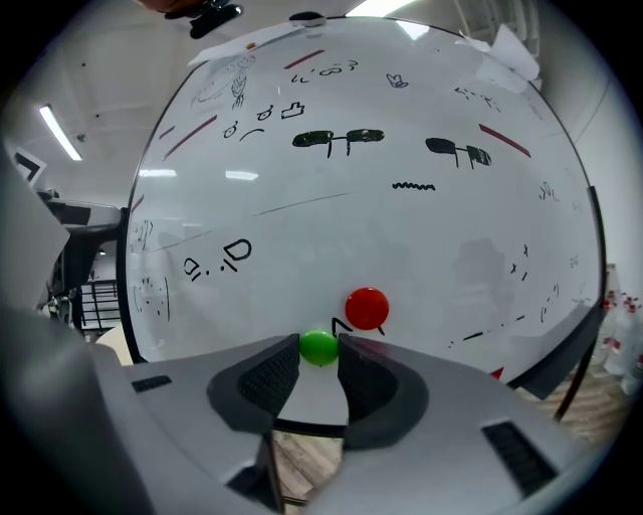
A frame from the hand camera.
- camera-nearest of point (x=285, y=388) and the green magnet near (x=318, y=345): point (x=285, y=388)
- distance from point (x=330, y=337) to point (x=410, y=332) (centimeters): 6
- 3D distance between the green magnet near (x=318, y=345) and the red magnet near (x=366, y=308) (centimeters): 5
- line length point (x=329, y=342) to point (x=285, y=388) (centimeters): 4
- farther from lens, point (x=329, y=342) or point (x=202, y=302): point (x=202, y=302)
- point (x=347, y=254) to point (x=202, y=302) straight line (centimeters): 15
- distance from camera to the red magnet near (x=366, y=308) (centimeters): 10
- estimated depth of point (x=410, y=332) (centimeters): 10
